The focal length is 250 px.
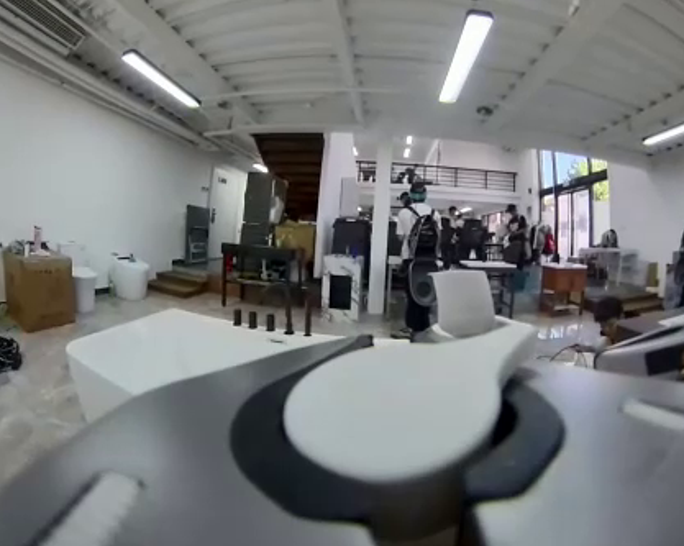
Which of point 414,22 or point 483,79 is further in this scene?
point 483,79

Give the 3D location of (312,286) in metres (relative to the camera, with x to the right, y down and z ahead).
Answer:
(-0.427, 0.194, 3.662)

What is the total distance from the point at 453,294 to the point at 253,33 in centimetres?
279.5

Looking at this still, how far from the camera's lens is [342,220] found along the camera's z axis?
143.00 inches

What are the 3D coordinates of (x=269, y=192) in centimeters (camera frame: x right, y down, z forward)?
(-115.4, -121.5, 372.1)

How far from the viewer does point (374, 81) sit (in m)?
2.260

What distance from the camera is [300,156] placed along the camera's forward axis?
415.3cm

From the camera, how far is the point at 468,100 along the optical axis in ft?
7.618

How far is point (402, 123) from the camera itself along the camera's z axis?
302.9cm

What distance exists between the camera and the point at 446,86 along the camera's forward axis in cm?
171.5

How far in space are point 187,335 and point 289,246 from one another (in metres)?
2.339

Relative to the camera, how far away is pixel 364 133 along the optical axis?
127.96 inches

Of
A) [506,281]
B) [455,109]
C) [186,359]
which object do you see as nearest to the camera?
[186,359]

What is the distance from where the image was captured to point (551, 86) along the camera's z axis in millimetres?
1592

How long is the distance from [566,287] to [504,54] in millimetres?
3181

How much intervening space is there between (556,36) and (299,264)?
3.863 metres

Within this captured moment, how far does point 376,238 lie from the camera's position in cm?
333.9

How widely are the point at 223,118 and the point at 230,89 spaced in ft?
3.202

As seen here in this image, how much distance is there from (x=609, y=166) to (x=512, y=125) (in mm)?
3650

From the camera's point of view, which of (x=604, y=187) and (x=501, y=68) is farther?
(x=604, y=187)

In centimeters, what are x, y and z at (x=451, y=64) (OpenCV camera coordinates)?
(84.7, -166.4, 141.4)

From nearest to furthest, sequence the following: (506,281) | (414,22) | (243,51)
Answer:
(414,22), (243,51), (506,281)

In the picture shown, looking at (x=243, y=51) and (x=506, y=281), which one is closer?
(x=243, y=51)
